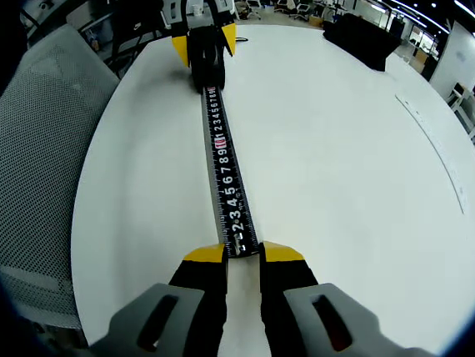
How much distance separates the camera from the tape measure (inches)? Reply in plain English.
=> From the lens, the tape measure is about 5 in away.
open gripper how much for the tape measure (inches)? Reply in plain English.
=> The breadth of the tape measure is about 1 in.
